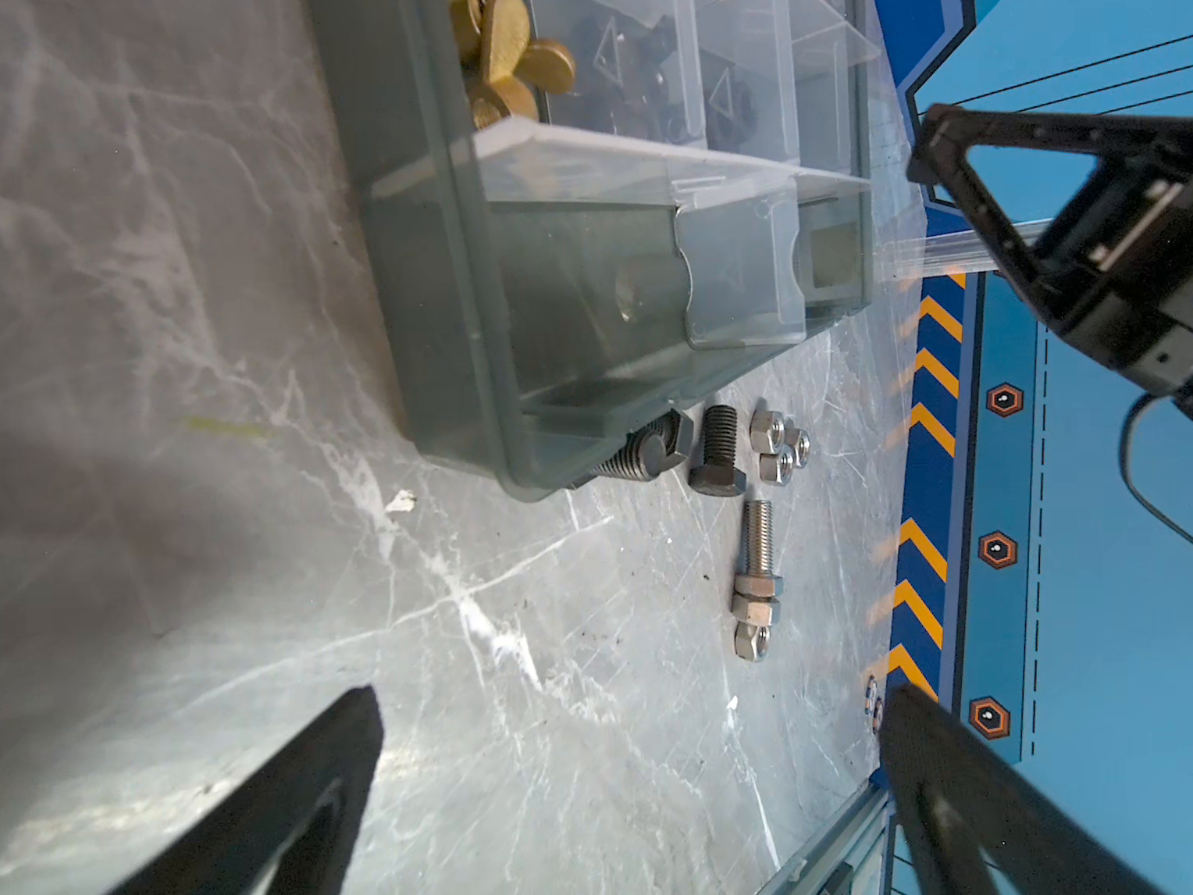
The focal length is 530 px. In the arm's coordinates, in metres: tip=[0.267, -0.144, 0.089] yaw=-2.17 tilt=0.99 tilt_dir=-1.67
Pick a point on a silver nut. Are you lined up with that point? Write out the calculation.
Silver nut: at (754, 610)
Going straight down, the gripper lands at: (393, 614)
Error right in the image ≈ 0.196 m
Error up in the image ≈ -0.058 m
Image right, in the arm's axes = (cos(yaw), sin(yaw)) = (cos(-2.17), sin(-2.17)) = (-0.564, -0.826)
Image up, in the arm's axes = (-sin(yaw), cos(yaw)) = (0.826, -0.564)
Move = error right × image right + error up × image up = 0.196 × (-0.564, -0.826) + (-0.058) × (0.826, -0.564) = (-0.158, -0.129) m
New position = tip + move = (0.267, -0.144) + (-0.158, -0.129) = (0.109, -0.273) m
Length of the move = √((-0.158)² + (-0.129)²) = 0.204 m
Lined up (within 0.02 m)? 0.204 ≥ 0.02, so no
